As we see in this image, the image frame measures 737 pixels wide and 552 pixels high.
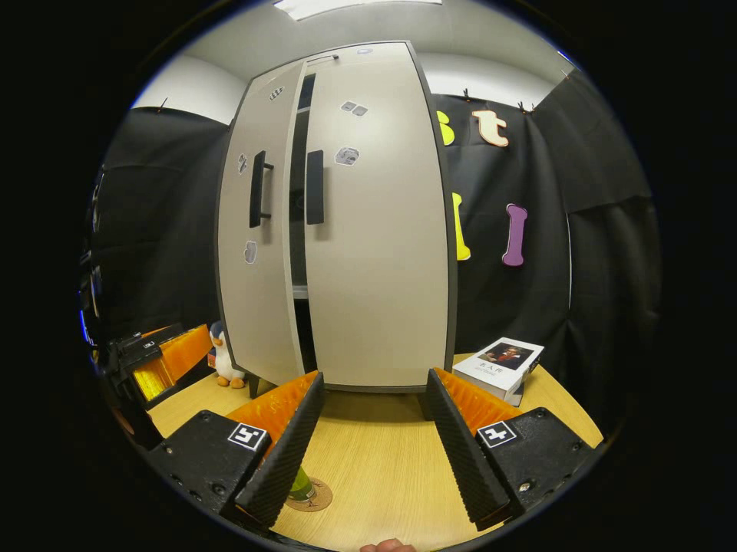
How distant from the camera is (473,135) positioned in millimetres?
715

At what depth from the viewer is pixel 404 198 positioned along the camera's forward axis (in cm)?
34.3

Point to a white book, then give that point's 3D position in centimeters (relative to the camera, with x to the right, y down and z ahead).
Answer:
(502, 367), at (29.2, 21.8, 40.0)

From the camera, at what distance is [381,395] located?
0.502m

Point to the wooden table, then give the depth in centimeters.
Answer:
(384, 460), 26.7 centimeters

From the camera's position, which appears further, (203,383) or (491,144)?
(491,144)

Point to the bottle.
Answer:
(299, 484)

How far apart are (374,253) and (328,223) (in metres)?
0.091

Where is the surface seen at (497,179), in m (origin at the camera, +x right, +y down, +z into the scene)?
(0.520, -0.459, 0.744)

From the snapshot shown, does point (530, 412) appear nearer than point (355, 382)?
Yes

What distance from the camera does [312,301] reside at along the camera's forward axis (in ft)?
1.240

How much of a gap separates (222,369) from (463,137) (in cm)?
127.4

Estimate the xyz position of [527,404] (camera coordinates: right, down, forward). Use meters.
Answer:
(0.364, 0.317, 0.337)

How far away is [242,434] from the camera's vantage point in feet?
0.190

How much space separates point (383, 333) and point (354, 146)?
0.370 m

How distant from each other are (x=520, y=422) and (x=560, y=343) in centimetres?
123.0

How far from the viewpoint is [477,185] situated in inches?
29.79

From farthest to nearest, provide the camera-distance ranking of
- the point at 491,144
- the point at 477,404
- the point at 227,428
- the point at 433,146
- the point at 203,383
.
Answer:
the point at 491,144 > the point at 203,383 > the point at 433,146 > the point at 477,404 > the point at 227,428

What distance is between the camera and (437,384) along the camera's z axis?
0.393 ft

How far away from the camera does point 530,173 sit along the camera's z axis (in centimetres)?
72.2
